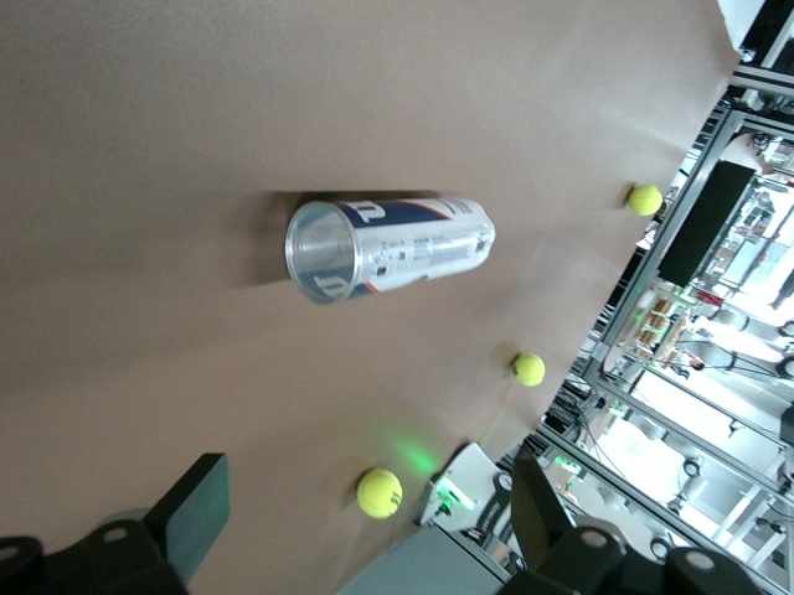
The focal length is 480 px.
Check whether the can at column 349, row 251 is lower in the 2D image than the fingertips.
No.

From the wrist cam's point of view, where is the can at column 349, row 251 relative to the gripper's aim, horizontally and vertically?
Correction is 1.0 inches left and 3.3 inches up.

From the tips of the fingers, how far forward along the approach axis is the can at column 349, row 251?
The can at column 349, row 251: 7.2 inches.

